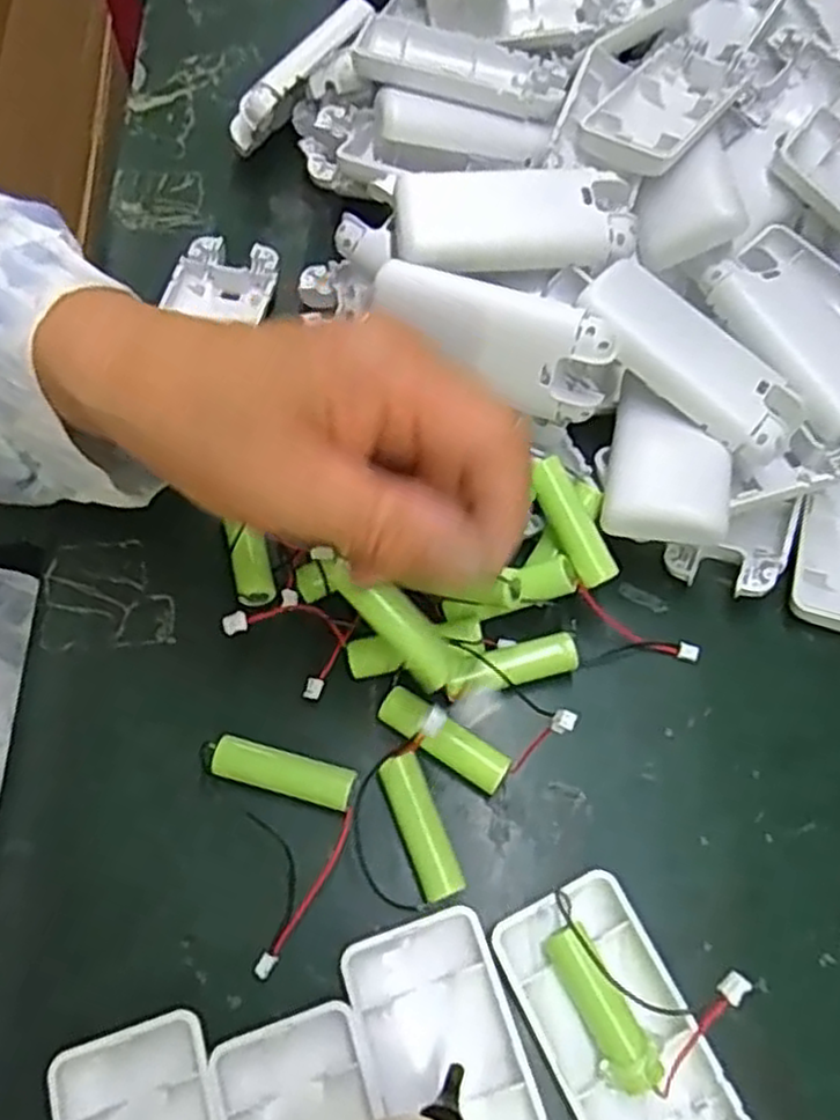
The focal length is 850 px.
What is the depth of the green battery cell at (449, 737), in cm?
30.3
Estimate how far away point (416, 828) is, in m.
0.284
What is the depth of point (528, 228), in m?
0.329
